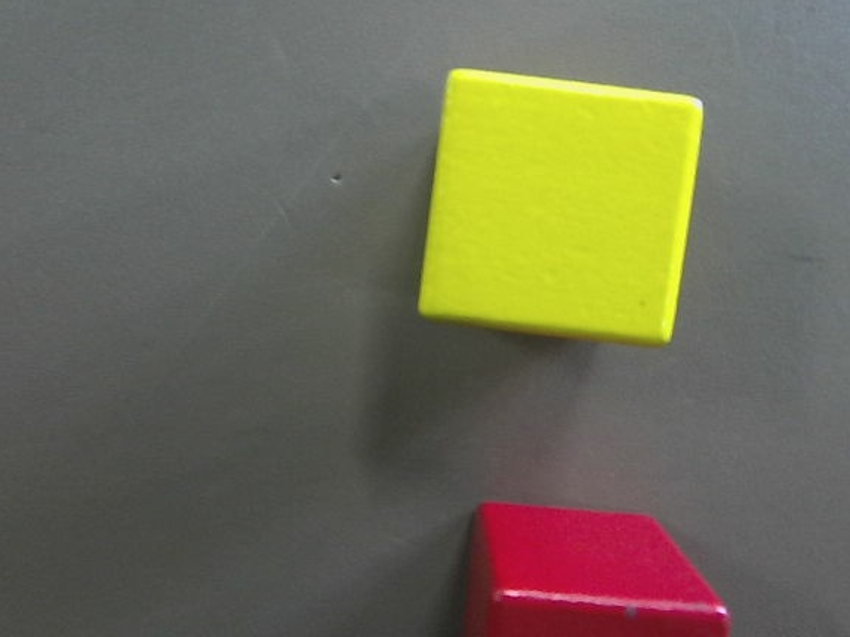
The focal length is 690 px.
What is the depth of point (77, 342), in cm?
18.3
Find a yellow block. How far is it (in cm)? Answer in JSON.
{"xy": [561, 209], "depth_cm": 13.0}
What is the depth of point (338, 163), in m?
0.180
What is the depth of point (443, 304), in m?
0.131
